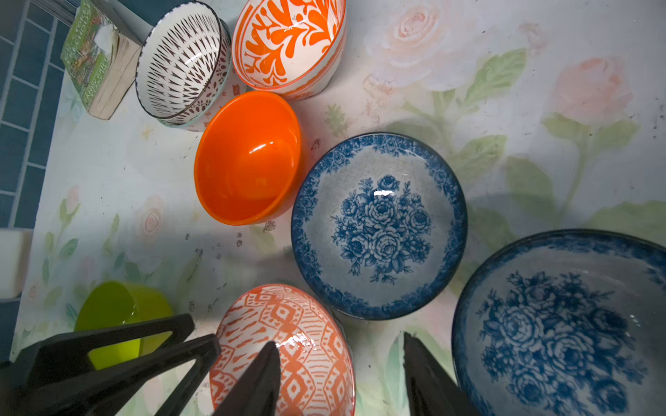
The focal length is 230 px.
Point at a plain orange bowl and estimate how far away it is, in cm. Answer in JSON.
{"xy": [248, 163], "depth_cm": 24.1}
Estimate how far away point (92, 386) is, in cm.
10.1
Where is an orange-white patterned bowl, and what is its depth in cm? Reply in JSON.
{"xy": [290, 35], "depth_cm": 24.7}
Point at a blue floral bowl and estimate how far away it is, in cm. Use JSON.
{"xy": [380, 214], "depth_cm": 19.7}
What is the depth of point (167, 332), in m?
0.189
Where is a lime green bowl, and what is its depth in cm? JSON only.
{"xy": [121, 302], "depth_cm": 26.6}
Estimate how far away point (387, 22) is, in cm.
23.7
